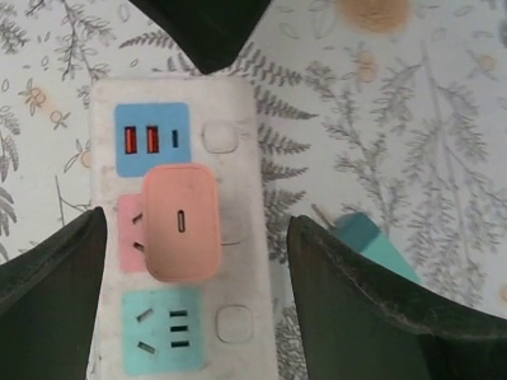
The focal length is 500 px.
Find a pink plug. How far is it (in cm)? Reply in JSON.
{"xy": [181, 197], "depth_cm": 18.2}
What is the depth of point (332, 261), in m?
0.103
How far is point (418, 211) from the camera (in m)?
0.270
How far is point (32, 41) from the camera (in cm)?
26.3
